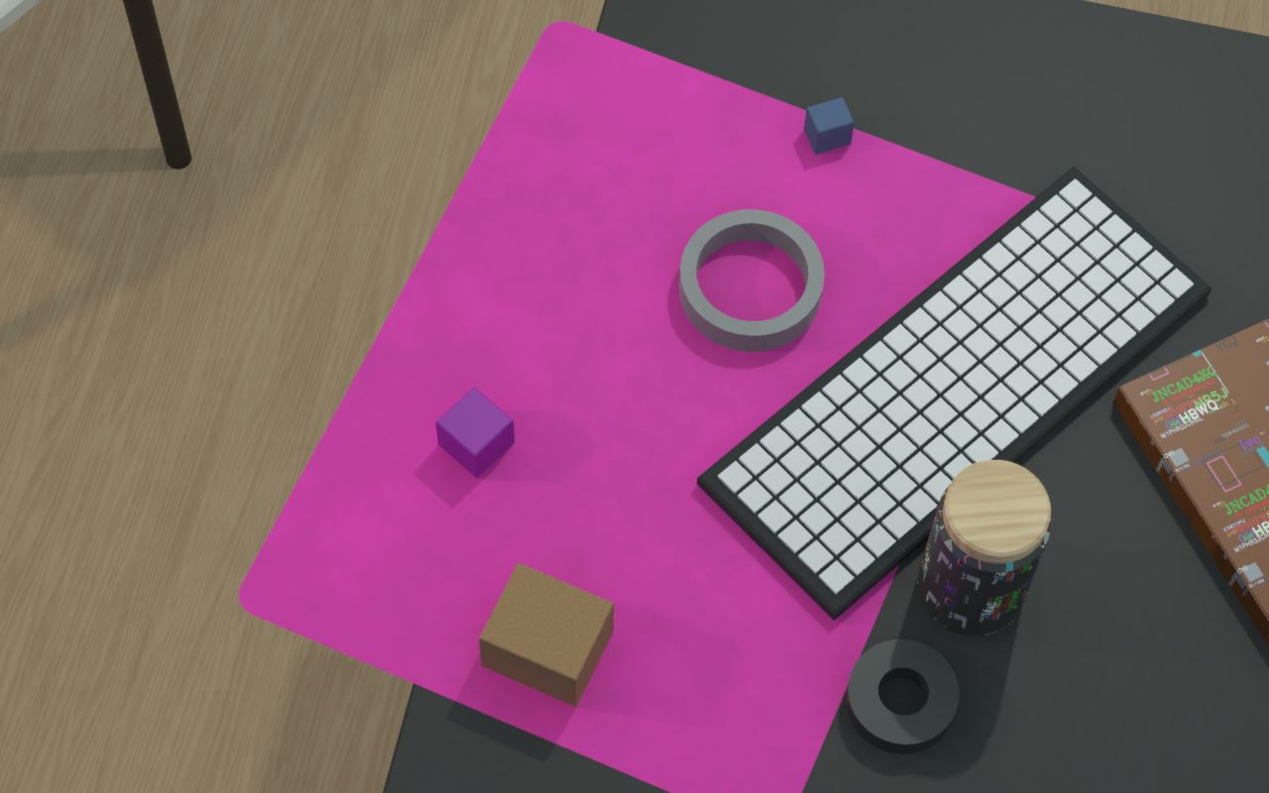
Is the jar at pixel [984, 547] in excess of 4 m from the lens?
nope
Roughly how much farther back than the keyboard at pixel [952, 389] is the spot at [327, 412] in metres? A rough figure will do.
1.0
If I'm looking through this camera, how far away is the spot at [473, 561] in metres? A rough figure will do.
1.7
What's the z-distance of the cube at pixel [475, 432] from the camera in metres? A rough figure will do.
1.7
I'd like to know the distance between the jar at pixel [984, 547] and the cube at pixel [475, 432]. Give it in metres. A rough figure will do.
0.3
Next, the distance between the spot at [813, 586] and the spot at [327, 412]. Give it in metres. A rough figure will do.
1.2
